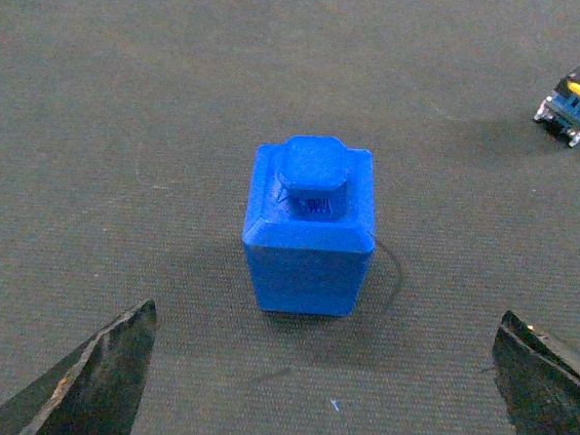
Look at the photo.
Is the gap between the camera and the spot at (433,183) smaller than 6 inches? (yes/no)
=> No
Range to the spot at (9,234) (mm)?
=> 222
